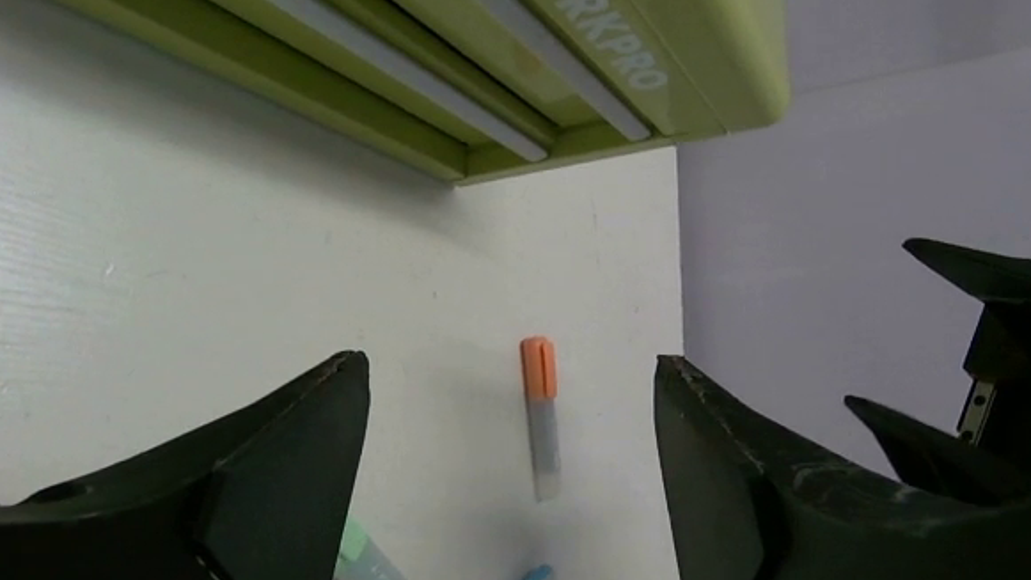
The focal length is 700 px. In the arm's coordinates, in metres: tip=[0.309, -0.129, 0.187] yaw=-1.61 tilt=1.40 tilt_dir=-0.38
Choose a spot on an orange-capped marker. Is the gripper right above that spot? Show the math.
Orange-capped marker: pixel (540, 373)
Going straight down, the gripper lands at: (40, 411)
Gap right in the picture ≈ 0.319 m
Gap up in the picture ≈ 0.066 m
Picture right, in the arm's axes = (cos(yaw), sin(yaw)) = (cos(-1.61), sin(-1.61)) = (-0.039, -0.999)
Picture up, in the arm's axes = (-sin(yaw), cos(yaw)) = (0.999, -0.039)
Move = gap right · picture right + gap up · picture up = 0.319 · (-0.039, -0.999) + 0.066 · (0.999, -0.039) = (0.053, -0.321) m
New position = tip + move = (0.309, -0.129) + (0.053, -0.321) = (0.362, -0.450) m
Distance to move = √(0.053² + (-0.321)²) = 0.325 m
Lined up (within 0.02 m)? 0.325 ≥ 0.02, so no
